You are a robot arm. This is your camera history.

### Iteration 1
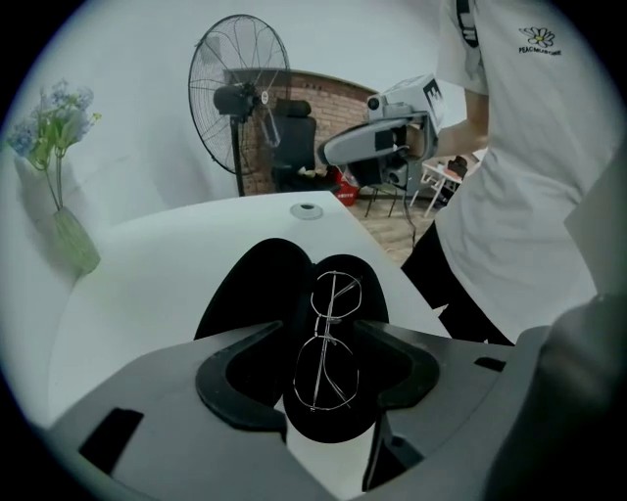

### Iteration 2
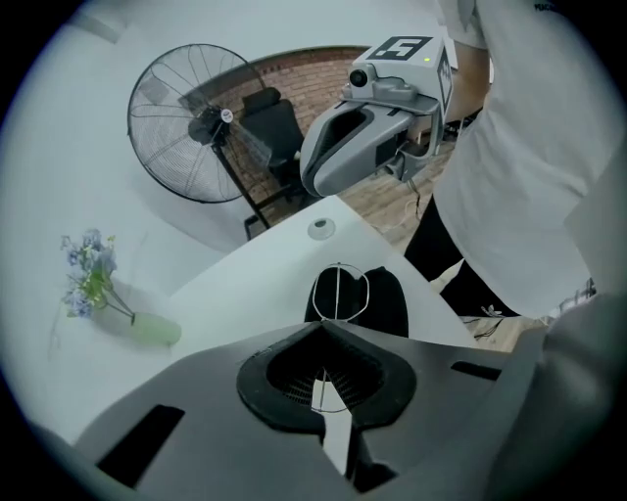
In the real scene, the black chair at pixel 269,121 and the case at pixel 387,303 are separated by 49.1 inches, point to point.
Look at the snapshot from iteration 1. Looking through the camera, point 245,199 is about 11.2 inches away.
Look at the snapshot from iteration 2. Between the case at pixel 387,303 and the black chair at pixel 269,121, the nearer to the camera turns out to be the case.
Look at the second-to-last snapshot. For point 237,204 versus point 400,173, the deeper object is point 237,204.
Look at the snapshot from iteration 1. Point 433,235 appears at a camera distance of 10.0 inches.
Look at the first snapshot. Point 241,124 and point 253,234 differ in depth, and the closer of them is point 253,234.
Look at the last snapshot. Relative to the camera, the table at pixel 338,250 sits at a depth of 11.1 inches.
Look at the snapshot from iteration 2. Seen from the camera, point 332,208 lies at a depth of 13.4 inches.
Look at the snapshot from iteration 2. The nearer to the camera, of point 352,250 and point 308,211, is point 352,250.
